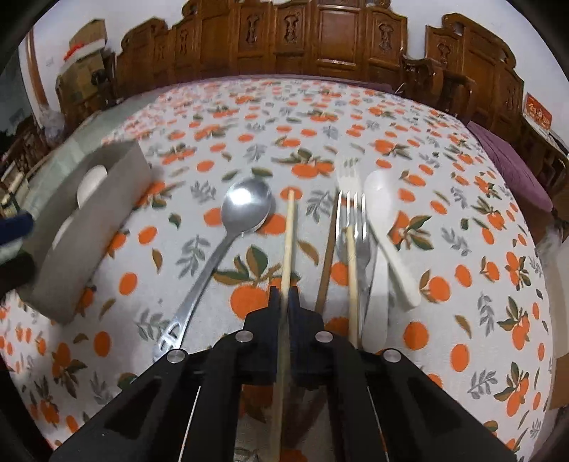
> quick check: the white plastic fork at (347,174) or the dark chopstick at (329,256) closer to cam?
Comparing how far the white plastic fork at (347,174) and the dark chopstick at (329,256) are from the camera, the nearer is the dark chopstick.
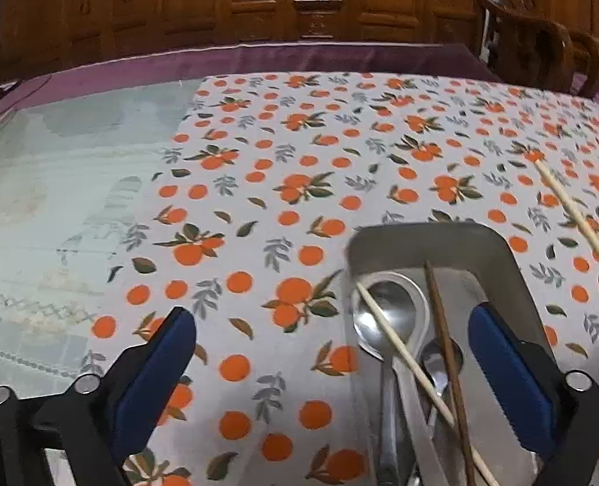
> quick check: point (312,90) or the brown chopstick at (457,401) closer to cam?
Comparing how far point (312,90) and the brown chopstick at (457,401) are from the camera, the nearer is the brown chopstick at (457,401).
